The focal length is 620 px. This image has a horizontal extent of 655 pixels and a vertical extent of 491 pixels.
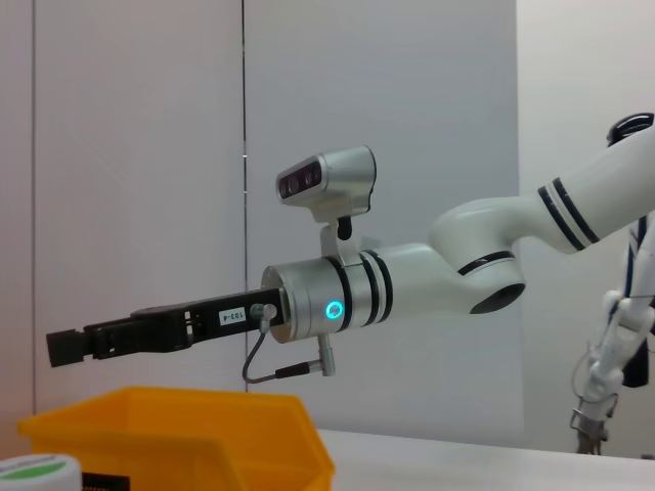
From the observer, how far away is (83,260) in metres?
0.643

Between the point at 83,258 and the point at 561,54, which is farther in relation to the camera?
the point at 561,54

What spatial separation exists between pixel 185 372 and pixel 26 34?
1.434 ft

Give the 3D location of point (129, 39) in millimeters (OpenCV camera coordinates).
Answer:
(-218, -239, 718)

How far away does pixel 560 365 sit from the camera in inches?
90.96

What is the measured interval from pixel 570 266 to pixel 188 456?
2116mm

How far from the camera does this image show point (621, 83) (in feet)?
7.245

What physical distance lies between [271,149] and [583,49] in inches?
68.42

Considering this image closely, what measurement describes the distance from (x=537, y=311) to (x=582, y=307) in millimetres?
154

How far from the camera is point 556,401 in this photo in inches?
91.29

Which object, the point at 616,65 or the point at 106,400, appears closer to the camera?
the point at 106,400

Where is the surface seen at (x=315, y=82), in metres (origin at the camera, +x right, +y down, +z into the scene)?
(-0.007, -0.245, 0.918)

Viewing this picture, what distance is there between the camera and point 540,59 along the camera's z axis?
7.568 ft

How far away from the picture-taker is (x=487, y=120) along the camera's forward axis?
836mm

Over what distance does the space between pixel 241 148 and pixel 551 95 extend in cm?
170.5

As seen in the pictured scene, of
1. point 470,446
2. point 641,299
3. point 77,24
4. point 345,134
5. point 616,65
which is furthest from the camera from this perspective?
point 616,65

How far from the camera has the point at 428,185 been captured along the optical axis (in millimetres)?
859

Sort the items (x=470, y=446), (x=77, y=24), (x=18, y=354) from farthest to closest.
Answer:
(x=470, y=446)
(x=77, y=24)
(x=18, y=354)

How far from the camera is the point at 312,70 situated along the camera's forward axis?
92.0 cm

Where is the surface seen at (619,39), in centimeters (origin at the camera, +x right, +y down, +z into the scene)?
(104.4, -73.3, 220.1)

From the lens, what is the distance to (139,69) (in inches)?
28.87

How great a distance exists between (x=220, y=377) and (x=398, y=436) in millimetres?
263

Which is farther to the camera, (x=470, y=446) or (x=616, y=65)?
(x=616, y=65)
